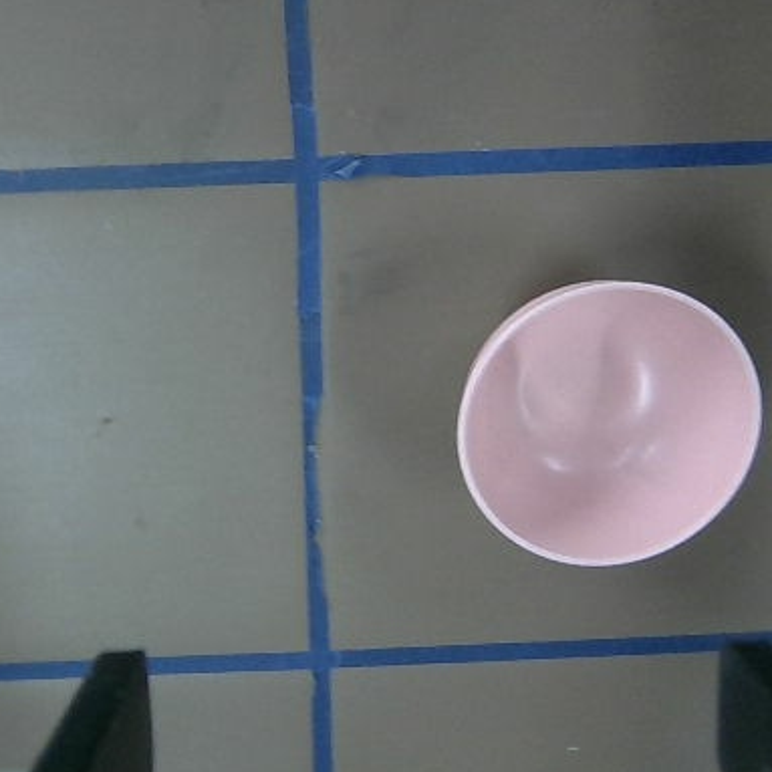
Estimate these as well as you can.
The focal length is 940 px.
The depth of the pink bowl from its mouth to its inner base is 2 inches.
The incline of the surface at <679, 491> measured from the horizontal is 68 degrees.
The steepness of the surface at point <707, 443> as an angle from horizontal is 67 degrees.
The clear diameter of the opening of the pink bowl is 4 inches.
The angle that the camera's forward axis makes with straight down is 20 degrees.
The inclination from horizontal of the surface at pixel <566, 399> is 1 degree.
